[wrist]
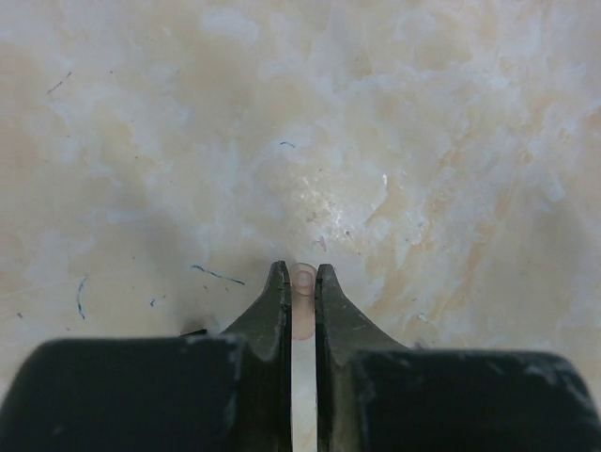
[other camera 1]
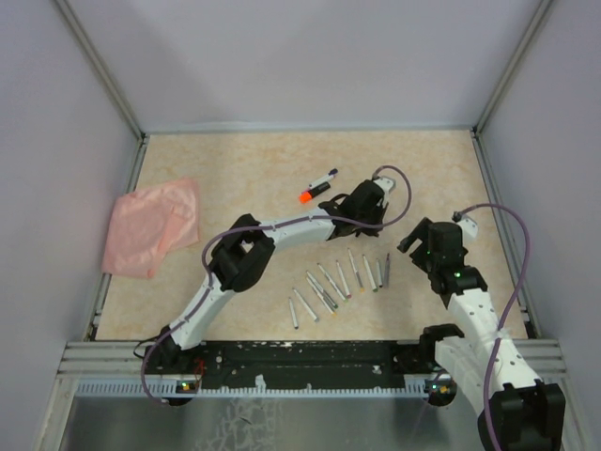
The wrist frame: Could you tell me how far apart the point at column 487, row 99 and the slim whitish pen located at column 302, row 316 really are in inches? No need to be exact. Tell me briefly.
Somewhere around 6 in.
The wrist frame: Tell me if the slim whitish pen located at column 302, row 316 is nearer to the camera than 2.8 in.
No.
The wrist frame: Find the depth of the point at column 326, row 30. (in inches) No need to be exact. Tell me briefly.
Somewhere near 7 in.
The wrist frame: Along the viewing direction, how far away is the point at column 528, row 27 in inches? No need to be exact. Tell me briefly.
8 in, roughly.
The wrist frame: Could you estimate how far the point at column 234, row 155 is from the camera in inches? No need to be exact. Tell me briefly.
That's 6 in.
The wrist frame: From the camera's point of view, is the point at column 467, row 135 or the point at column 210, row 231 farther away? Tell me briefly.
The point at column 467, row 135.
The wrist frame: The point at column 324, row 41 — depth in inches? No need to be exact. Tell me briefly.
Maybe 7 in.
